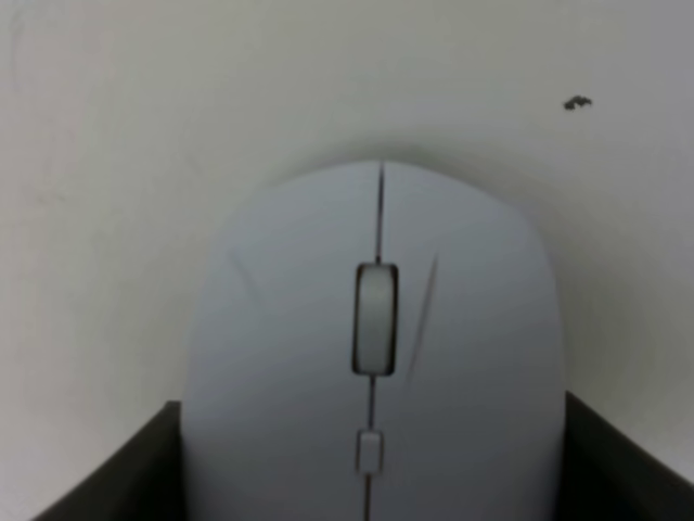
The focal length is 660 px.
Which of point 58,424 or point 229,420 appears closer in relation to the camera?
point 229,420

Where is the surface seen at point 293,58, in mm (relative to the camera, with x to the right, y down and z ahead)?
(-10, -36, 116)

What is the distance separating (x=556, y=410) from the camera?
0.333 ft

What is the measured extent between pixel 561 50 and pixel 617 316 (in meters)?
0.050

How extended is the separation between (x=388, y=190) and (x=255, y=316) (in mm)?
29

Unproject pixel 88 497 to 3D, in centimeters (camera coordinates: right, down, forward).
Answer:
(-3.4, 3.1, 8.7)

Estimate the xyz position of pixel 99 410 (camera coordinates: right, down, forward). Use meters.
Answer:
(-0.051, 0.030, 0.135)

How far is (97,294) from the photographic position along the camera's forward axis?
12.9cm

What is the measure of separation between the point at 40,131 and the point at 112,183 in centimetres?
1.5

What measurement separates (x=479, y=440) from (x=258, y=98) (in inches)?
2.72

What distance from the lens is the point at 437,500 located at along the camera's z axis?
0.098 metres

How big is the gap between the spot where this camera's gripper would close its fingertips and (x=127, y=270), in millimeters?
54

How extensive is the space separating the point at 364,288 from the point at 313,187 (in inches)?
0.71

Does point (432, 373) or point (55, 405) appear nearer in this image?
point (432, 373)

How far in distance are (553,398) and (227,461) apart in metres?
0.050

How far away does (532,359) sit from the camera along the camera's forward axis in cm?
10.1

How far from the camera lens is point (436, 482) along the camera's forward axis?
3.88 inches

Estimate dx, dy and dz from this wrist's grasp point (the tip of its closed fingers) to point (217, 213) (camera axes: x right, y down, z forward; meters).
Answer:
(-0.027, -0.039, 0.004)

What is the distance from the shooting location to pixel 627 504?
0.308ft

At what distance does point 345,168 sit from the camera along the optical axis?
0.344 feet

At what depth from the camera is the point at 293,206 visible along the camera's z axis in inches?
4.09

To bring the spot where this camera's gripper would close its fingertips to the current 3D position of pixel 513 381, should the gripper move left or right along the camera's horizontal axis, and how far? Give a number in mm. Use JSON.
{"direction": "right", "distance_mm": 22}

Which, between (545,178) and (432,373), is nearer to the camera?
(432,373)

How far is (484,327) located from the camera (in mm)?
101
